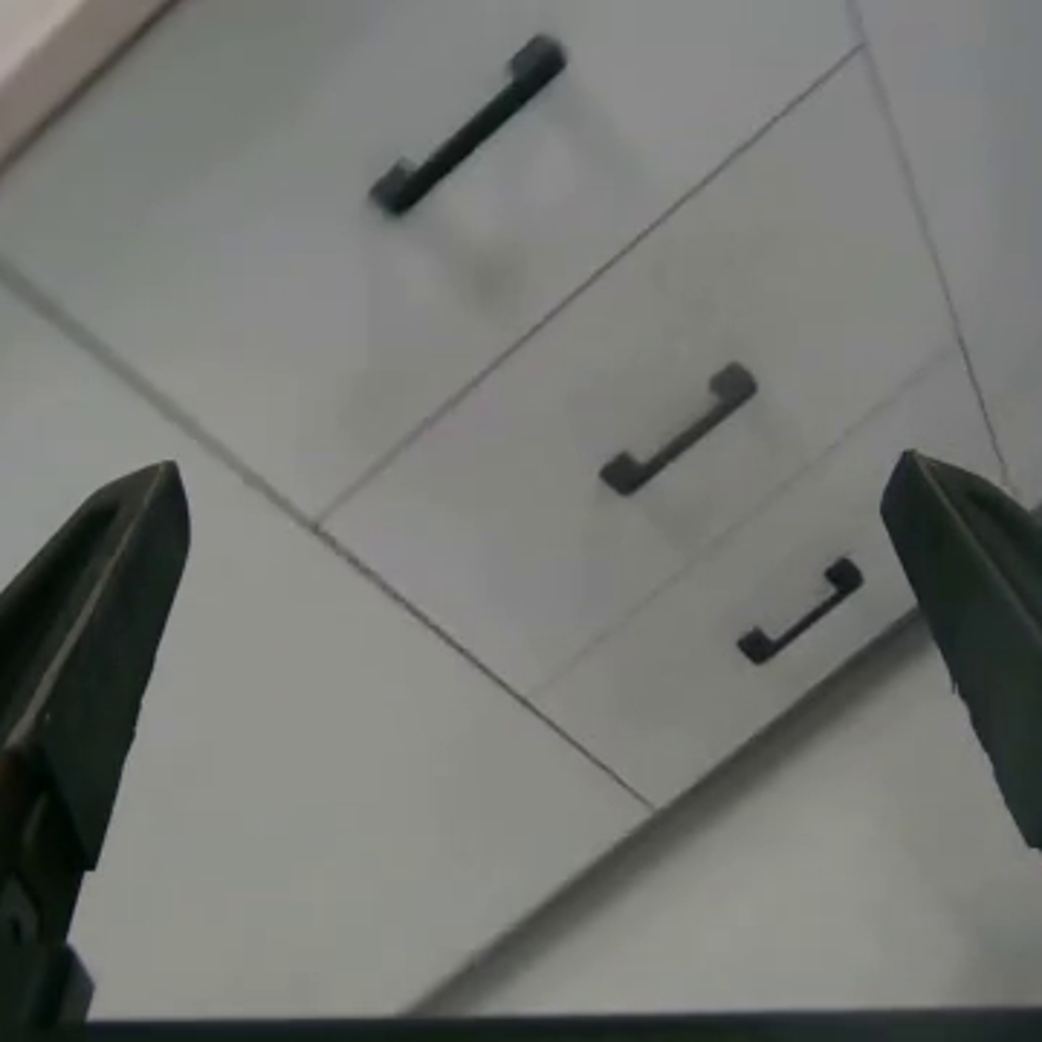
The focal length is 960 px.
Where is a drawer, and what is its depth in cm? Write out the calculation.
Location: (780, 279)
Opposite edges: (430, 613), (907, 197)
Span in pixels = √((907 - 430)² + (613 - 197)²) = 633 px
True span ≈ 36.5 cm
Depth = focal length × true span / span in pixels = 960 × 36.5 / 633 = 55.4 cm
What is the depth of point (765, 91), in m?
0.472
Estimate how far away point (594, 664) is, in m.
0.657
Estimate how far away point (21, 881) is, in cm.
8.1
